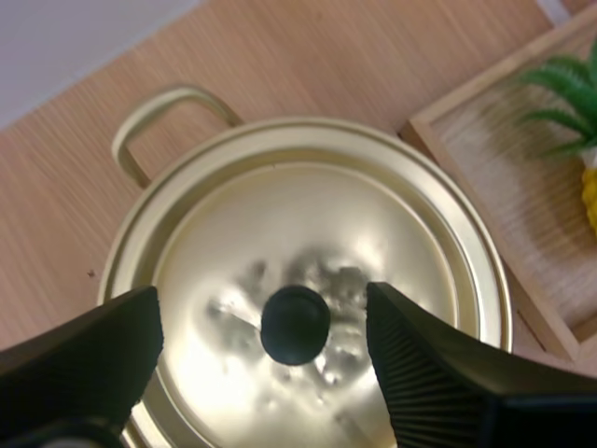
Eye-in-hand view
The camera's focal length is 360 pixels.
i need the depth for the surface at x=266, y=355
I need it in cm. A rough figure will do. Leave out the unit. 15
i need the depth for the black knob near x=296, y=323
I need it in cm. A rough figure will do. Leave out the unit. 12
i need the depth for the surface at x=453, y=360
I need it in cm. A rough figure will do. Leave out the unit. 6
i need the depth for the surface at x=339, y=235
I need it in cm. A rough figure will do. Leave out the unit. 15
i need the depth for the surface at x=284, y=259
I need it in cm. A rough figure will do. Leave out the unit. 15
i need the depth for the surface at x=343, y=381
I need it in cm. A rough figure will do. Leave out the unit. 15
